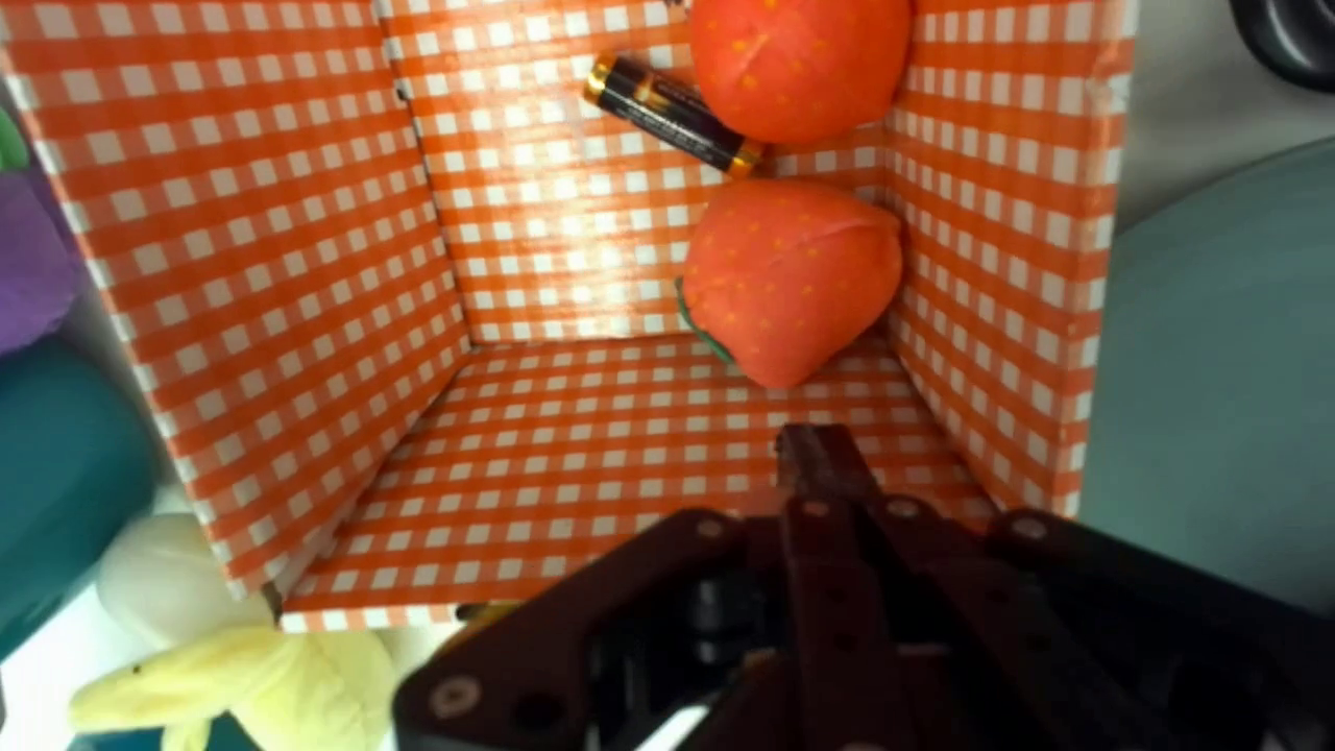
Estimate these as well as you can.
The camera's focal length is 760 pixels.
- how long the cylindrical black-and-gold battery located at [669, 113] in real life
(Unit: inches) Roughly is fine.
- I'd put the cylindrical black-and-gold battery located at [669, 113] at 2 inches.
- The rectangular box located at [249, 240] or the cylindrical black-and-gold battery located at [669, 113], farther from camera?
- The cylindrical black-and-gold battery, it's more distant.
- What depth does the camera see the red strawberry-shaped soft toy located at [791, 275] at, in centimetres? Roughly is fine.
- 19 centimetres or so.
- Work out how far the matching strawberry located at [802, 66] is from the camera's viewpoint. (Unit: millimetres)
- It's roughly 177 millimetres from the lens.
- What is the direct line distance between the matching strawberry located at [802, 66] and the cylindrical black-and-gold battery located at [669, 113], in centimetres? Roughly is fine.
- That's roughly 4 centimetres.
